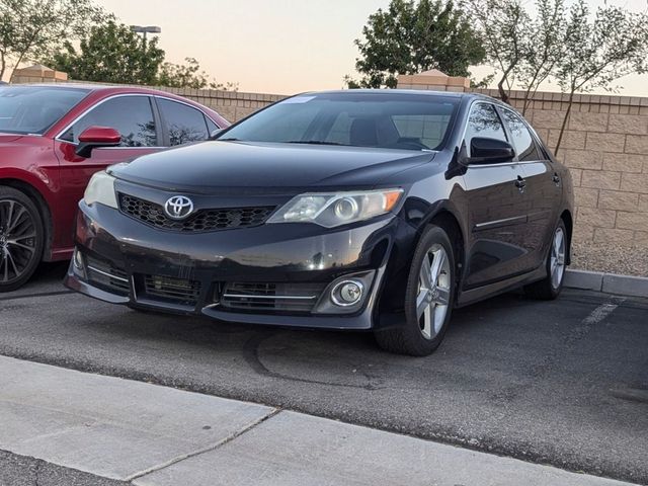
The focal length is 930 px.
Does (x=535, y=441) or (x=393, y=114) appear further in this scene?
(x=393, y=114)

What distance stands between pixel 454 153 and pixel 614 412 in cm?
190

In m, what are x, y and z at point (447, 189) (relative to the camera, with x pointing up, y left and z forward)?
(0.30, -0.70, 5.29)

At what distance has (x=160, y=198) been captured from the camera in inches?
192

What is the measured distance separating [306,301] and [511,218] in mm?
2179

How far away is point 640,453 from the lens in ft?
12.5

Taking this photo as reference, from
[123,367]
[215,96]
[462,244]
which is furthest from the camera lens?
[215,96]

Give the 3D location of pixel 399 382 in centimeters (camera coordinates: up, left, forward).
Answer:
(-70, -38, 466)

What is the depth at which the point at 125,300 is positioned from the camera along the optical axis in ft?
16.3

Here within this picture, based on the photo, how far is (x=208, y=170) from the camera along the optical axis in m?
5.01

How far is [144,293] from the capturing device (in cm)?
491

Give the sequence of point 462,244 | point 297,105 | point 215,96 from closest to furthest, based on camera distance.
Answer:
point 462,244 → point 297,105 → point 215,96

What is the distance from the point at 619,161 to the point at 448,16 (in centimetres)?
2403

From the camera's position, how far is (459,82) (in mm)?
13398

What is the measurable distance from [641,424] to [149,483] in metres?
2.30

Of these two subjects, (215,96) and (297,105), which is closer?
(297,105)

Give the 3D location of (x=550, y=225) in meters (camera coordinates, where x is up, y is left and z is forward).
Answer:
(0.14, -1.77, 7.27)

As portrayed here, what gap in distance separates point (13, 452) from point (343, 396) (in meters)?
1.56

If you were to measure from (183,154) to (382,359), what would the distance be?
167cm

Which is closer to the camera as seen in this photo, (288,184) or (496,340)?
(288,184)

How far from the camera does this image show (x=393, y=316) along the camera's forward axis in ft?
15.8

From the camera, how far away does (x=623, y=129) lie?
1194 centimetres

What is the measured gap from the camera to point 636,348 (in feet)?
19.6
